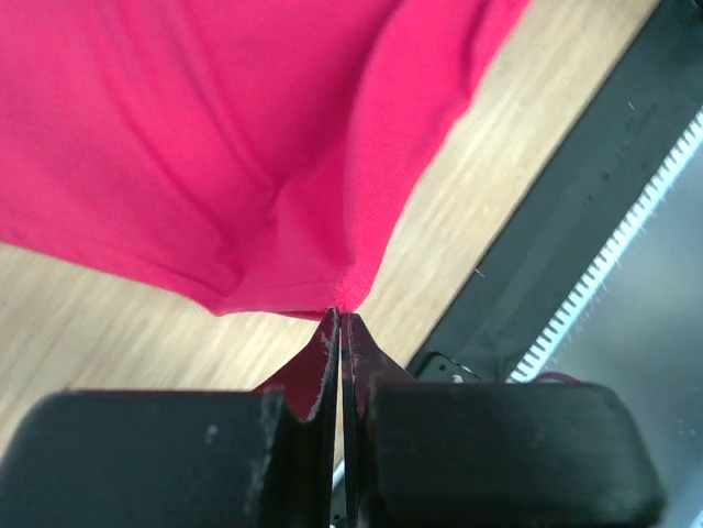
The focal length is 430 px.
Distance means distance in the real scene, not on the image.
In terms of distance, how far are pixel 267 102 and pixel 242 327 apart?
0.186 meters

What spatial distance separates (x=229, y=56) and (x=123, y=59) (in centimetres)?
7.6

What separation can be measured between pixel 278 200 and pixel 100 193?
0.442 feet

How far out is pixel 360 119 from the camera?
1.119 ft

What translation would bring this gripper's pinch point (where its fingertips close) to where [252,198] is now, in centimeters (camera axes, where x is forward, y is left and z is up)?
(20.0, 7.8, 7.3)

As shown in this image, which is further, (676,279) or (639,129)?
(676,279)

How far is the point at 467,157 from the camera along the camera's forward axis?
0.387m

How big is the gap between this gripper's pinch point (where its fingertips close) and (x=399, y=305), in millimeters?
255

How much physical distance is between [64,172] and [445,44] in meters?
0.316

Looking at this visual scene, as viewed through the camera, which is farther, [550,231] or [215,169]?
[550,231]

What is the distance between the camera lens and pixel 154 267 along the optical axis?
1.131 feet

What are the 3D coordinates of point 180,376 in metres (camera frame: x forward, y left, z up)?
(0.369, 0.148, -0.095)

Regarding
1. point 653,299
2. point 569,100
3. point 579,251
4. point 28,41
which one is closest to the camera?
point 28,41

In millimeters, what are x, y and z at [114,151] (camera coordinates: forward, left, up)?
(324, 180, 87)

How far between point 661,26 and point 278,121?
14.57 inches

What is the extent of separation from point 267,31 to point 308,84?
0.048m

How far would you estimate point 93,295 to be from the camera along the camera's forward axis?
13.43 inches

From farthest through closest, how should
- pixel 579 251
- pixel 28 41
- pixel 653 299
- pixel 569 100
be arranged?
pixel 653 299 > pixel 579 251 > pixel 569 100 > pixel 28 41

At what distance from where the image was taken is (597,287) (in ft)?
1.442

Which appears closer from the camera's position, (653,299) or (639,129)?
(639,129)

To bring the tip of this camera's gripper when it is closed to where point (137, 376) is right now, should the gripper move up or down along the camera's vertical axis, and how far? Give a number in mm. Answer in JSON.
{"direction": "down", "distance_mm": 75}

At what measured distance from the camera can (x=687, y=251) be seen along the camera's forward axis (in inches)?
17.95

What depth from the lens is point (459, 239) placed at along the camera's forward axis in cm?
40.0

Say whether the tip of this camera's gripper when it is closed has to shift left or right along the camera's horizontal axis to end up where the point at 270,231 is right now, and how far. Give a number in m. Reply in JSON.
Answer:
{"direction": "left", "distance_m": 0.061}

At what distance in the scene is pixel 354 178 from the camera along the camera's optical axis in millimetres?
329

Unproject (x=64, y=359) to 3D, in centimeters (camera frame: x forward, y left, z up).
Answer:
(34.5, 23.3, -7.5)

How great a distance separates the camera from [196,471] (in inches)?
1.19
